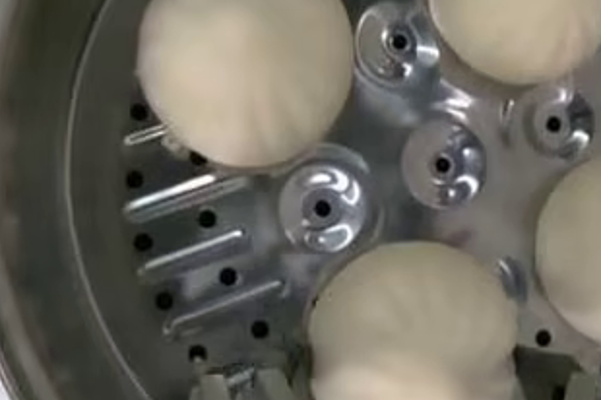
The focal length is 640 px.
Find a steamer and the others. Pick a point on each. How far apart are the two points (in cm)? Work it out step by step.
Steamer: at (10, 84), depth: about 17.5 cm
Others: at (245, 53), depth: about 20.2 cm
Gap across the image: about 6.1 cm
Depth gap = 20.2 - 17.5 = 2.7 cm
Straight-line distance = sqrt(gap across the image^2 + depth gap^2) = sqrt(6.1^2 + 2.7^2) = 6.7 cm
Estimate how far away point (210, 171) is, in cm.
23.8
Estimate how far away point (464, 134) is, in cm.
25.7
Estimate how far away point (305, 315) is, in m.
0.245
